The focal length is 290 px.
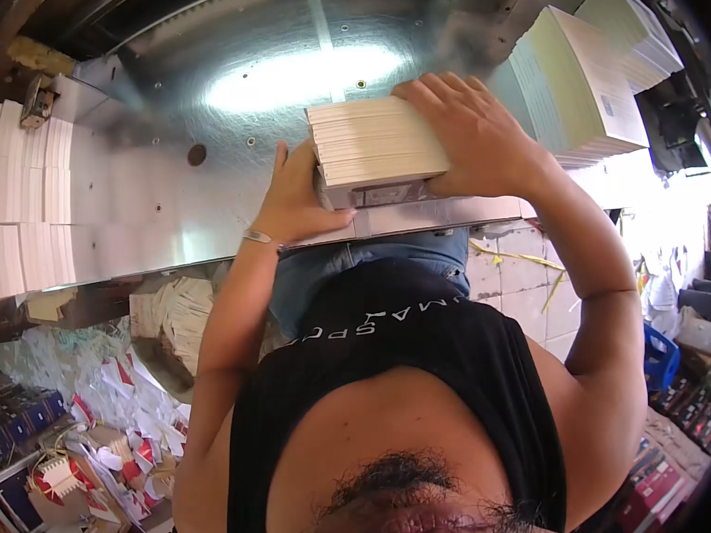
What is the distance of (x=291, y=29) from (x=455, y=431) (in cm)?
58.6

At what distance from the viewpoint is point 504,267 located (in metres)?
1.175

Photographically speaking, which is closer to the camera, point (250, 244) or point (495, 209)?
point (250, 244)

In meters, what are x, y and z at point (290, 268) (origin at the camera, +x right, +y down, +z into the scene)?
(-0.126, 0.004, 0.552)

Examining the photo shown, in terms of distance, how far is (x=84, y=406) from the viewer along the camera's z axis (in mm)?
1101

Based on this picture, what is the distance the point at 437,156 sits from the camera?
0.848 ft

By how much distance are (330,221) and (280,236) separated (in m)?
0.068

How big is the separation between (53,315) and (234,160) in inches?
30.27

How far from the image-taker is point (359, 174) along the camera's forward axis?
0.265 meters

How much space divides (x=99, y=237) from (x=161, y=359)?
0.443 metres

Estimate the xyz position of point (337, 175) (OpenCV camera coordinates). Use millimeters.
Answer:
(-15, -86, 265)

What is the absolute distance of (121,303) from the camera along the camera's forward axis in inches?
28.07

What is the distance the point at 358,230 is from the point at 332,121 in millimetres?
184

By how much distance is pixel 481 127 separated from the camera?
220 mm

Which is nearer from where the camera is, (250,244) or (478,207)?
(250,244)

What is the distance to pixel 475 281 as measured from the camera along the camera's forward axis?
1.188 m

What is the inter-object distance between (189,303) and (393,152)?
68.0 cm

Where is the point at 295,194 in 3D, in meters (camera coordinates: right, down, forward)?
(-0.076, -0.093, 0.361)

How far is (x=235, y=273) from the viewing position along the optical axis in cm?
35.8

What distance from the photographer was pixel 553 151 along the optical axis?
0.354 m
